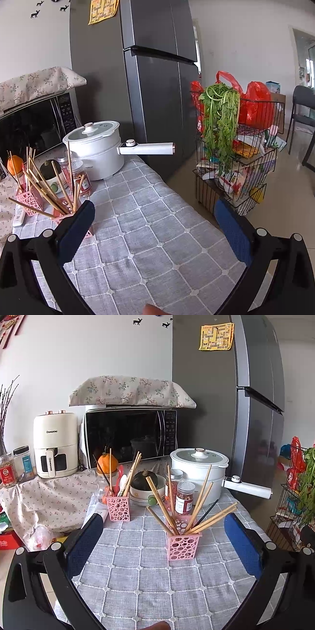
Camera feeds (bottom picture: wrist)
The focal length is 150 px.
> Determine whether the counter at (140, 581) or the microwave at (131, 436) is closer to the camera.
The counter, I think.
> Checking: how far is the microwave at (131, 436) from the point at (190, 598)?
I'd say 630 millimetres.
> depth of the white pot at (198, 472)
491 millimetres, roughly.
